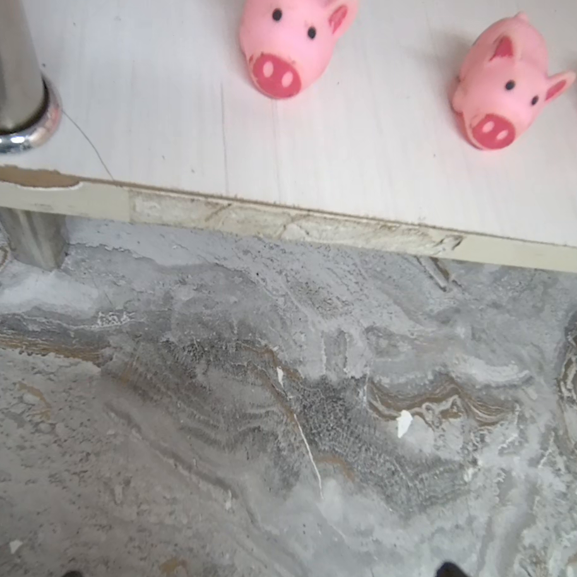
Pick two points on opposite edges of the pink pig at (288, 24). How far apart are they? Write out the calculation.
True span: about 3.0 cm
Edges: (243, 13), (340, 37)
Span in the image = sqrt((340 - 243)^2 + (37 - 13)^2) = 100 px
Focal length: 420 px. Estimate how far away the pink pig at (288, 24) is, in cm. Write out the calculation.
Depth = focal length * true span / span in the image = 420 * 3.0 / 100 = 12.6 cm
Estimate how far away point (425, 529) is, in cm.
18.0
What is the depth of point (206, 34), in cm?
14.3
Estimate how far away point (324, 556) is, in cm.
16.4
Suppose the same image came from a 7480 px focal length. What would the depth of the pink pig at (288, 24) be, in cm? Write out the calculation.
Depth = focal length * true span / span in the image = 7480 * 3.0 / 100 = 224.4 cm
